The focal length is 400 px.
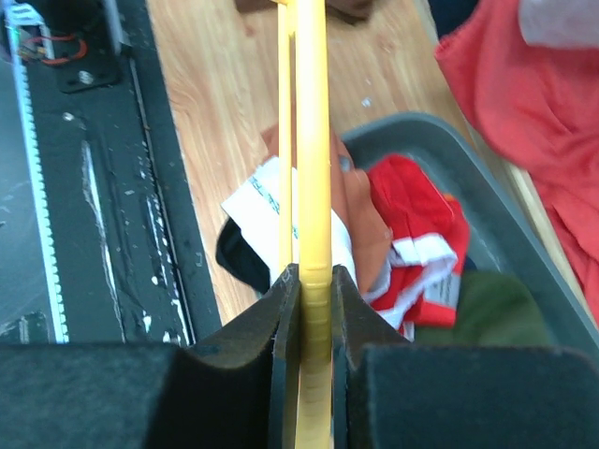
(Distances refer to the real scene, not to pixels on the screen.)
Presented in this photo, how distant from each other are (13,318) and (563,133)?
2.003 ft

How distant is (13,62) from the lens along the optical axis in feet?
1.679

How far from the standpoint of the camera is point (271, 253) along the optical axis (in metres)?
0.356

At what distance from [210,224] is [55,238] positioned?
166 millimetres

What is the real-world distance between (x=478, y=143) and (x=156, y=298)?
395mm

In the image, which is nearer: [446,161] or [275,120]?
[446,161]

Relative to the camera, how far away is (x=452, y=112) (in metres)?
0.472

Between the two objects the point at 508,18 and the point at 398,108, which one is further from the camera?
the point at 398,108

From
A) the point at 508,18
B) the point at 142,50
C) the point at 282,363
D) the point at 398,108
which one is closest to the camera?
the point at 282,363

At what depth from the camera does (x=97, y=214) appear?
46.3 centimetres

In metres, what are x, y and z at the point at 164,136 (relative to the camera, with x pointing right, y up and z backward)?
(-0.159, 0.105, -0.491)

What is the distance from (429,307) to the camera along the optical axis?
359 mm

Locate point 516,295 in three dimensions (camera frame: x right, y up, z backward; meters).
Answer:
(0.219, -0.072, -0.388)

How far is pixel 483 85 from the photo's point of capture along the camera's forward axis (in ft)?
1.083

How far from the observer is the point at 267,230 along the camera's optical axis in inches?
14.10

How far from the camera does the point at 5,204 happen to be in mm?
471

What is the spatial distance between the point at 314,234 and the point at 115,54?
49.1 centimetres

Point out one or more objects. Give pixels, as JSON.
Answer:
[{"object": "yellow hanger", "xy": [314, 140]}]
